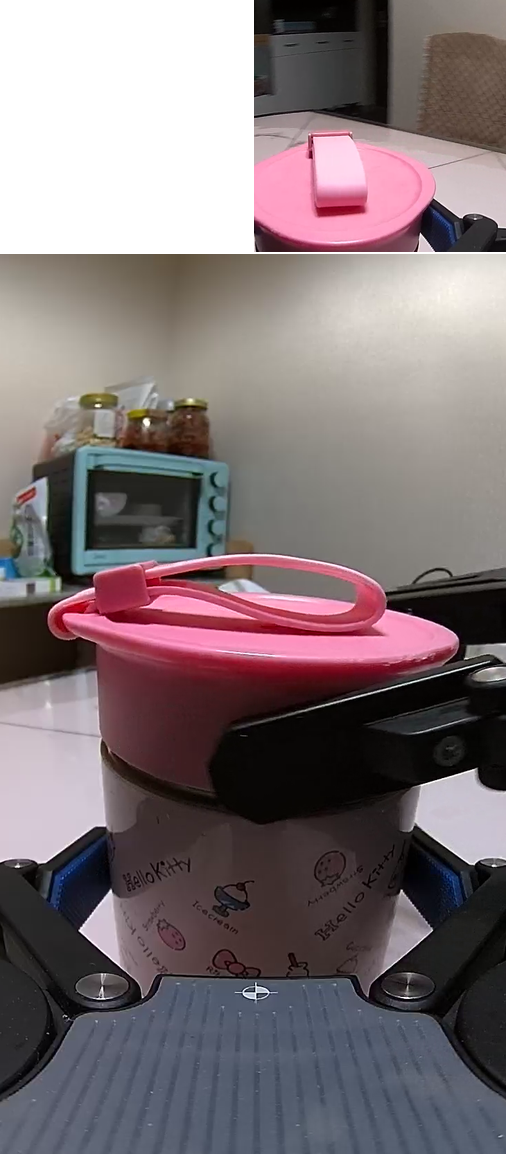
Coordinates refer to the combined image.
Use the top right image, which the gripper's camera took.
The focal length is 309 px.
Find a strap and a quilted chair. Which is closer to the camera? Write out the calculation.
Strap: pixel (337, 172), depth: about 11.6 cm
Quilted chair: pixel (470, 89), depth: about 108.0 cm
Depths: 11.6 < 108.0
Closer to the camera: strap
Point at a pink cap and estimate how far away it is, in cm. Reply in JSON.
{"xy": [333, 201], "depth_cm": 11.2}
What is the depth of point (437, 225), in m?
0.110
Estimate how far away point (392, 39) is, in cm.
143.2
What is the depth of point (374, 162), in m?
0.155
